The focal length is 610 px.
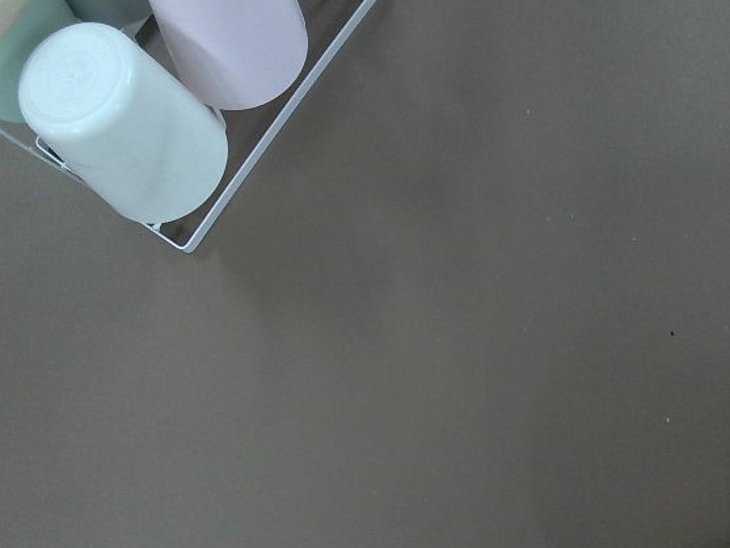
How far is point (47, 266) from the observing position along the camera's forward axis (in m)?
0.41

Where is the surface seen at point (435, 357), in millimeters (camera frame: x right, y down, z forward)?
(46, 54, 393)

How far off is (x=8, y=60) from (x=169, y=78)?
7.7 cm

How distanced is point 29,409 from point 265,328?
16.6 centimetres

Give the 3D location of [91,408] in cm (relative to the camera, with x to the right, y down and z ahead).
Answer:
(-18.1, 8.9, 39.4)

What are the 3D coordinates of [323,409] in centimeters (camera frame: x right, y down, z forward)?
(-2.7, 8.8, 39.0)

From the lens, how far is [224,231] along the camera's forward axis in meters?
0.41

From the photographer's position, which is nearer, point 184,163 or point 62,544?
point 184,163

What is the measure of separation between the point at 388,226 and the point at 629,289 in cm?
15.9

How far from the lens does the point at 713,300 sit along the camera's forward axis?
0.39 metres

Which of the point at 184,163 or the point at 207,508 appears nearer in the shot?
the point at 184,163

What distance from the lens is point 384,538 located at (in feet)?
1.24

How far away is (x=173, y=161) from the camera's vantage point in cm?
29.5

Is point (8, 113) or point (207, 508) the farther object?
point (207, 508)

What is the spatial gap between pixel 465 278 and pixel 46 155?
294 mm

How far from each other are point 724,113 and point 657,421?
0.21 meters

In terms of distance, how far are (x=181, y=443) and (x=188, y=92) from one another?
221mm

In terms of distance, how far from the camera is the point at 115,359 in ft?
1.31

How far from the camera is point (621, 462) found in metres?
0.38

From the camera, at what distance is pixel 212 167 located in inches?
12.52

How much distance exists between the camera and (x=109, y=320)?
1.320 ft
